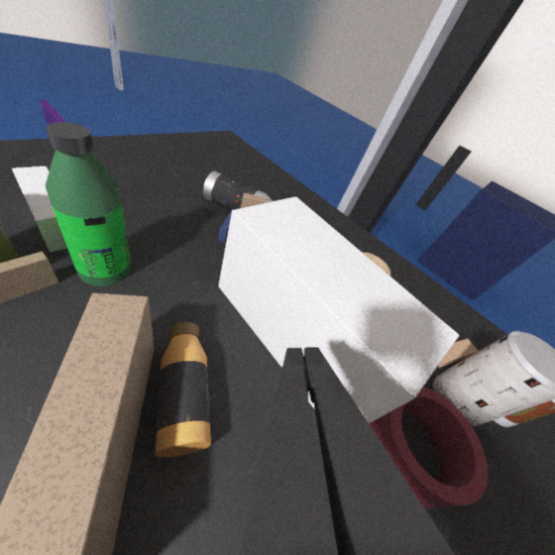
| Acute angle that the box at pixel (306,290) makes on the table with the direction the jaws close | 49° |
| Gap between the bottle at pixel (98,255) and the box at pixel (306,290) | 11 centimeters |
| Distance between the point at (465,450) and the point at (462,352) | 15 centimeters |
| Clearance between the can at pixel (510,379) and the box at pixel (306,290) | 7 centimeters |
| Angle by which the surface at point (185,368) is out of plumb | 88° |
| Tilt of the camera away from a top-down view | 46° |
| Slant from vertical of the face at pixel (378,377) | 0° |
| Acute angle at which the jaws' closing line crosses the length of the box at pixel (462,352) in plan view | 20° |
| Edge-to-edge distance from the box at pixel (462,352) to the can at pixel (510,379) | 1 centimeter |
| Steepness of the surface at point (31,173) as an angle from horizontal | 0° |
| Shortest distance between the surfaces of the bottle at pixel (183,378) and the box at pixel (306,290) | 6 centimeters |
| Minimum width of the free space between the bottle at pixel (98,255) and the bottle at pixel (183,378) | 11 centimeters |
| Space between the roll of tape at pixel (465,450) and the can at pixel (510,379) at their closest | 3 centimeters |
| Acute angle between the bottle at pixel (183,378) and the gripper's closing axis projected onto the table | 77° |
